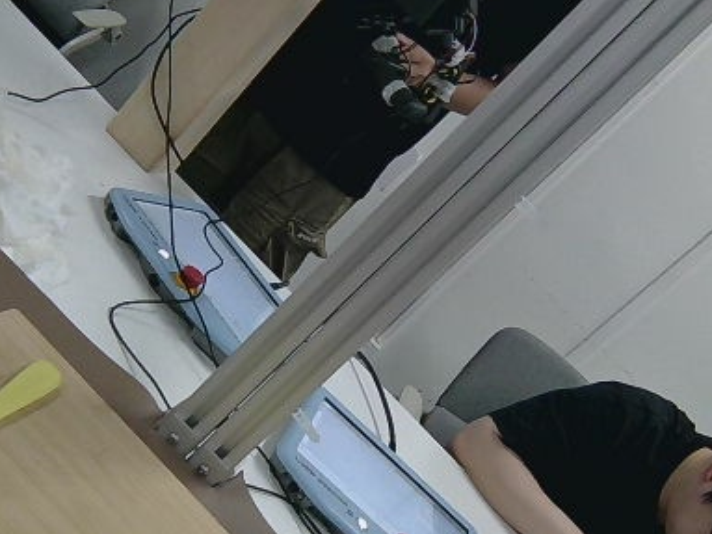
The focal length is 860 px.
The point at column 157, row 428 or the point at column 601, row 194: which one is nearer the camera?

the point at column 157, row 428

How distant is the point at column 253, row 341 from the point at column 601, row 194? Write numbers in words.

six feet

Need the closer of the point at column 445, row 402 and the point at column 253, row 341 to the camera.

the point at column 253, row 341

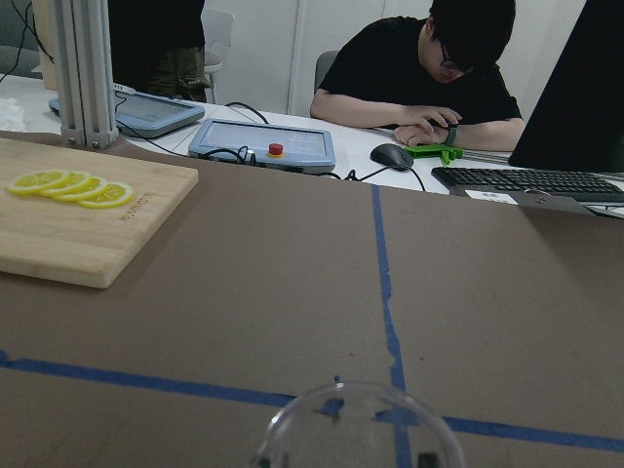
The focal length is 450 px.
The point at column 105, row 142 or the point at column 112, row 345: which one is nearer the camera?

the point at column 112, row 345

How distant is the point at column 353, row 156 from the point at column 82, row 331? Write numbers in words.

three feet

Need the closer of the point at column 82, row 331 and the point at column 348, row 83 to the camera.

the point at column 82, row 331

